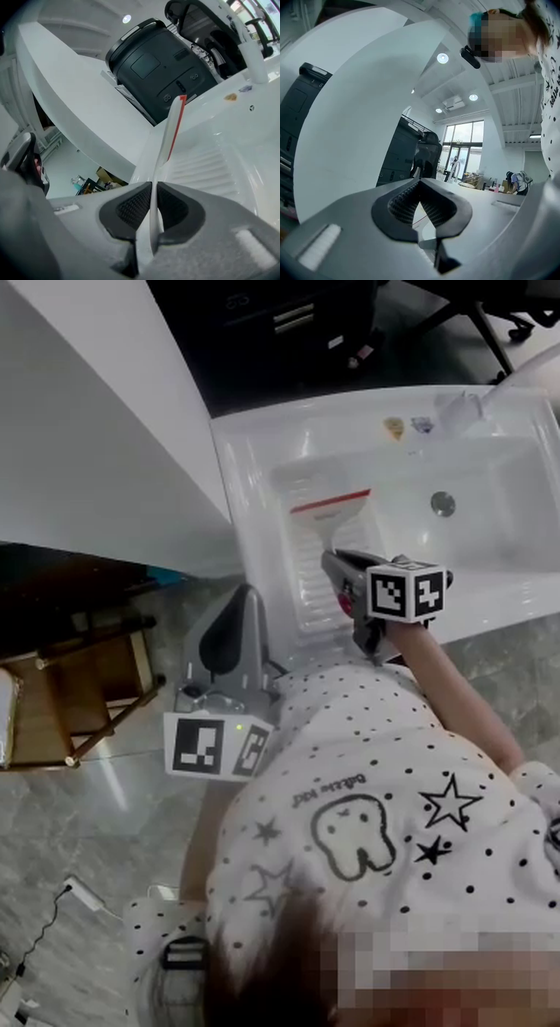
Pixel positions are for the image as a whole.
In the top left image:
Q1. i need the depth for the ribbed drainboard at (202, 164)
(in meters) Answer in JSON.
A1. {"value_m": 0.133}

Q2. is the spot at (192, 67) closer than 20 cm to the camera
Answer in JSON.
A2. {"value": false}

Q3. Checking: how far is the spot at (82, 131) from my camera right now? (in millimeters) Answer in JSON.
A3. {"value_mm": 231}

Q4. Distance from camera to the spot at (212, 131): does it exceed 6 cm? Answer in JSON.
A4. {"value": true}

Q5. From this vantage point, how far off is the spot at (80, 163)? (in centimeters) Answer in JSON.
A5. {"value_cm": 305.3}

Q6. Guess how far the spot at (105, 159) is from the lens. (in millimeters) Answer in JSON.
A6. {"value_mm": 297}

